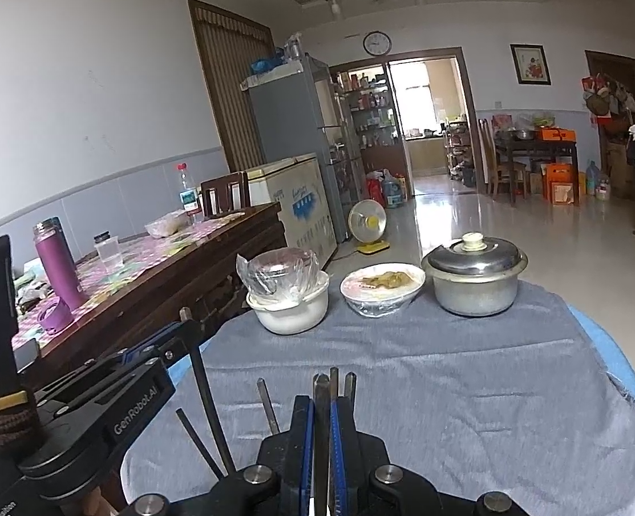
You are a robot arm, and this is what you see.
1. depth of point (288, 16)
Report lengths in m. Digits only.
3.5
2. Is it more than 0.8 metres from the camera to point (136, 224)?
Yep.
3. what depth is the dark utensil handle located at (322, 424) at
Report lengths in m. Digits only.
0.1
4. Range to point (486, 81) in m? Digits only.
3.8
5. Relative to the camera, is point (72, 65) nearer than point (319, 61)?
Yep.
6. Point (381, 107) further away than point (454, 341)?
Yep.
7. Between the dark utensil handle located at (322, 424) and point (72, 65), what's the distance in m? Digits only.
2.1
